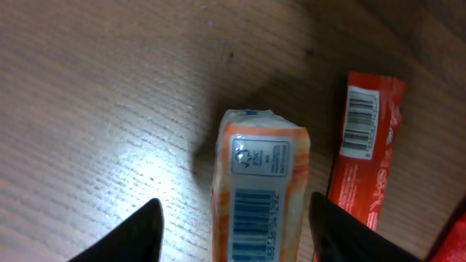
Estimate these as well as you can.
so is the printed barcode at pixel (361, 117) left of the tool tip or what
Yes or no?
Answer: no
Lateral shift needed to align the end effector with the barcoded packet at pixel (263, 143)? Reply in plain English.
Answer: The sideways correction needed to align the end effector with the barcoded packet at pixel (263, 143) is 1.0 cm right.
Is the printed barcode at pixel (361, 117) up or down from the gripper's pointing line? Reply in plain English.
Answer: For pointing at the printed barcode at pixel (361, 117), the required vertical shift in the gripper's frame is up.
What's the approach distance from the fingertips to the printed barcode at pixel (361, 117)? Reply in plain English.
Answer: The printed barcode at pixel (361, 117) lies ahead of the gripper tips, along the gripper axis, by 3.0 cm.
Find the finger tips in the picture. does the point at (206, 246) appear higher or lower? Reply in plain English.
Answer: In the picture, the point at (206, 246) appears lower than the finger tips.
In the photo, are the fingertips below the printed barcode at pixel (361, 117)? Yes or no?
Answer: Yes.
